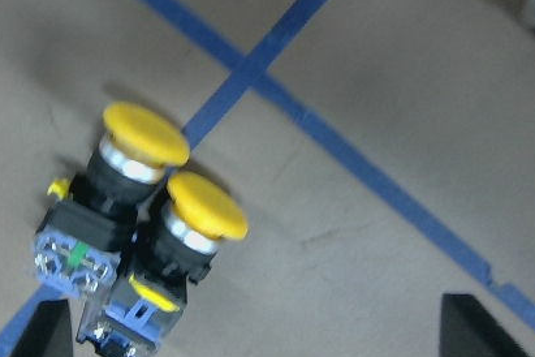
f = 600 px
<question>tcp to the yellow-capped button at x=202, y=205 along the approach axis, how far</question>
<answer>7.8 cm</answer>
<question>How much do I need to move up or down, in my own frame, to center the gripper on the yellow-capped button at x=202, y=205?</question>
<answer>Up: 0.5 cm</answer>
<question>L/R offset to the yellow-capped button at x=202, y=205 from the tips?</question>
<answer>Left: 1.4 cm</answer>
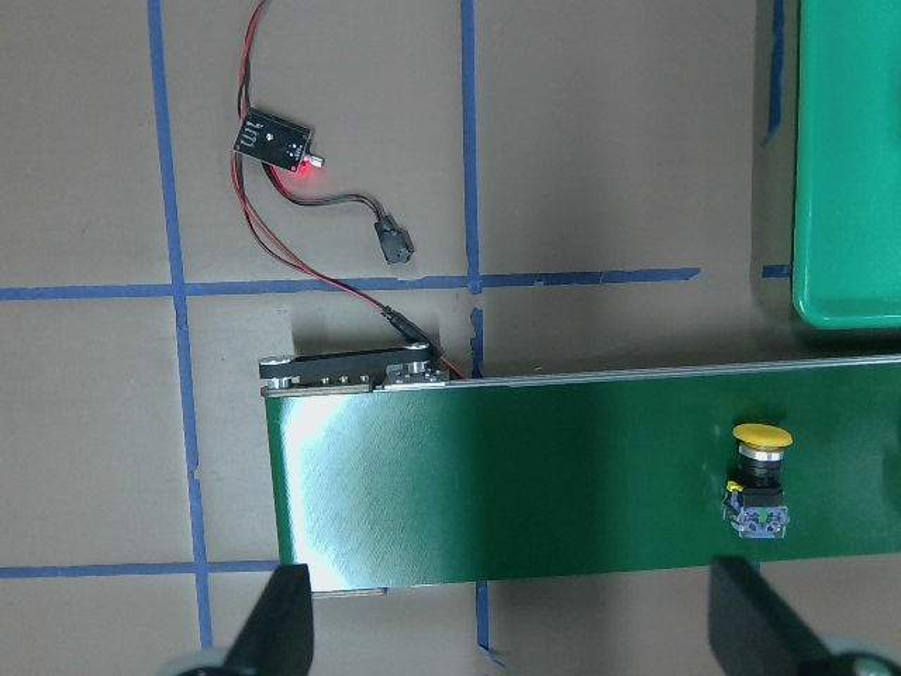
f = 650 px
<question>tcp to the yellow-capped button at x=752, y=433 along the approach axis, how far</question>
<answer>31.0 cm</answer>
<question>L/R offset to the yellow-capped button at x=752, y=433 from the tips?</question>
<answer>Right: 20.0 cm</answer>
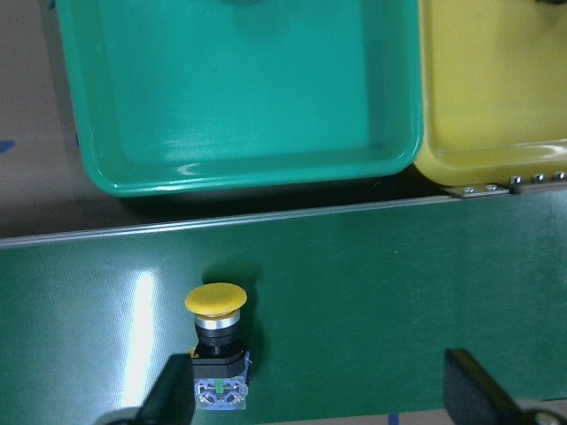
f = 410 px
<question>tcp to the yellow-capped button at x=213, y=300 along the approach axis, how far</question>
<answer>10.0 cm</answer>
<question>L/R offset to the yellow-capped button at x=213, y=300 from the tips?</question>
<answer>Left: 5.7 cm</answer>
